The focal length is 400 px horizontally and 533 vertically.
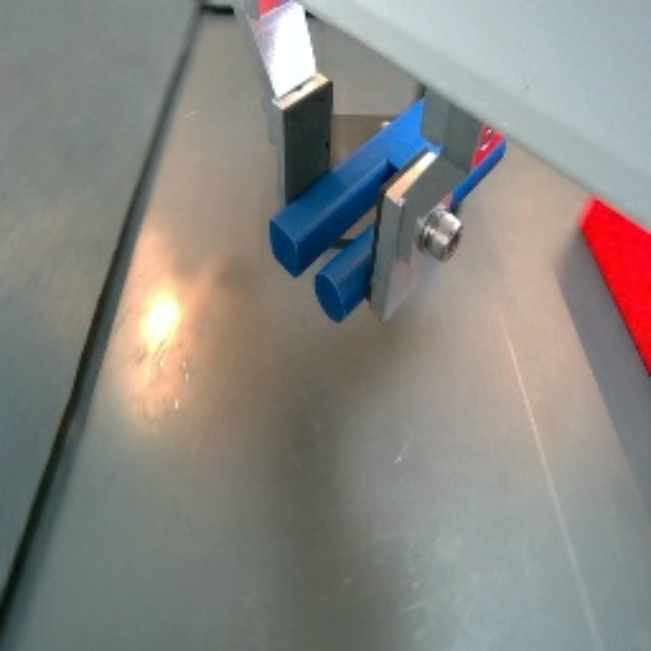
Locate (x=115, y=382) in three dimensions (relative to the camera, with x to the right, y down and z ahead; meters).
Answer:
(-0.114, 0.023, 0.223)

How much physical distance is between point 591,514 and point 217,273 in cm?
23.3

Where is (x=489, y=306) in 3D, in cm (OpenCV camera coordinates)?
(11.0, -1.0, 25.5)

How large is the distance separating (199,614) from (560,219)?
0.307 metres

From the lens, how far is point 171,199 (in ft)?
0.979

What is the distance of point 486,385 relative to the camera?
0.227m

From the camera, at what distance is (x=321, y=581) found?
0.177m

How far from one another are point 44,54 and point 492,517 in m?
0.351

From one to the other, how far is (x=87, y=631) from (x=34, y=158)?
20.1 cm

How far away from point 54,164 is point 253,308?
0.141 metres

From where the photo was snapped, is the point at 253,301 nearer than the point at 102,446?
No

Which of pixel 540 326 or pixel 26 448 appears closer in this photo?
pixel 26 448

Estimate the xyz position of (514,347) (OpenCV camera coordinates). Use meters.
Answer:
(0.120, 0.009, 0.241)

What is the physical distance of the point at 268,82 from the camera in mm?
133

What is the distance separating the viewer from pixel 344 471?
20.1 centimetres

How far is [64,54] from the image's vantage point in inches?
11.10

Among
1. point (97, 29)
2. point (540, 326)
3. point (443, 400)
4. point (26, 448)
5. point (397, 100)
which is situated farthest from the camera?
point (397, 100)

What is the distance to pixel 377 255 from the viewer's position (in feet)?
0.421

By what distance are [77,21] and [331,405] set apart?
0.970ft

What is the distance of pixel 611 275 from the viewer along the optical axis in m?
0.262

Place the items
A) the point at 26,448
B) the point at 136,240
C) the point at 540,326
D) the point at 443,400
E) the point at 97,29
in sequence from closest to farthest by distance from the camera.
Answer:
1. the point at 26,448
2. the point at 443,400
3. the point at 540,326
4. the point at 136,240
5. the point at 97,29

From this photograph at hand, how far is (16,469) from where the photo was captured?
0.590ft
